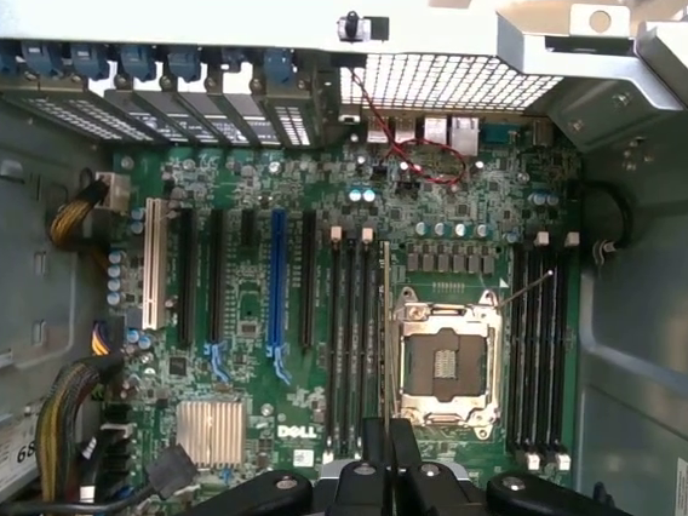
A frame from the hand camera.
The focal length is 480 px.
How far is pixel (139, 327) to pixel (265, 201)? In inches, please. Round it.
5 inches
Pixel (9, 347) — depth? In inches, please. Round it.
10 inches
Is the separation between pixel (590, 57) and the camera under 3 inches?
no
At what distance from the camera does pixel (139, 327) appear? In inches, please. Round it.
13 inches
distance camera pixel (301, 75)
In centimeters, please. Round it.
22 centimeters
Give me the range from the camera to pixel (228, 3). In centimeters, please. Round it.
17 centimeters
